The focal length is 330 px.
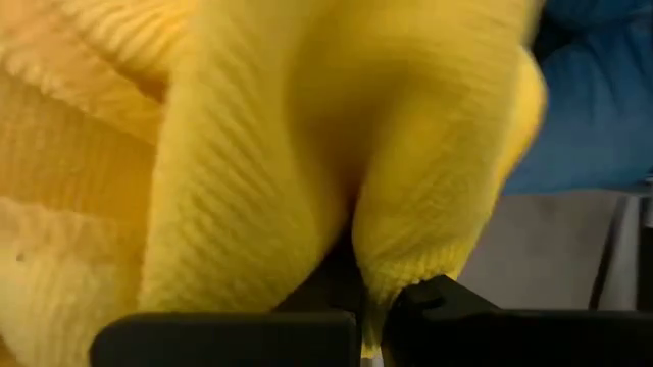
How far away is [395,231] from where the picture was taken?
0.229 feet

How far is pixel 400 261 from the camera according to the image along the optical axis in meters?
0.070

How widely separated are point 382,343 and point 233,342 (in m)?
0.051

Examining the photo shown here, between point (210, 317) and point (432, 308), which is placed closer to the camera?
point (210, 317)

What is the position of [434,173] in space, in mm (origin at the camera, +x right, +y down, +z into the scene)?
(22, -3, 68)

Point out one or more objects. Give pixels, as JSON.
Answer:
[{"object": "yellow microfiber towel", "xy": [305, 153]}]

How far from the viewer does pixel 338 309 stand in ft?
0.187

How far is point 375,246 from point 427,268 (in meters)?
0.012

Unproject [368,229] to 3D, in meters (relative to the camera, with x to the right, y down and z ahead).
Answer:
(0.009, 0.009, 0.072)

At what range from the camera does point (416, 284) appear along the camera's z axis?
66mm

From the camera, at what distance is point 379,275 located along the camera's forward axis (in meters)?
0.071

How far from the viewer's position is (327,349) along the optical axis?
0.035 meters

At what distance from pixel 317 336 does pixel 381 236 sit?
0.128 feet

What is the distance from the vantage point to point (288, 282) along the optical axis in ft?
0.228

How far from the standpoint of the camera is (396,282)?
6.7cm

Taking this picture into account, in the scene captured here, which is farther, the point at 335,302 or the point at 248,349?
the point at 335,302
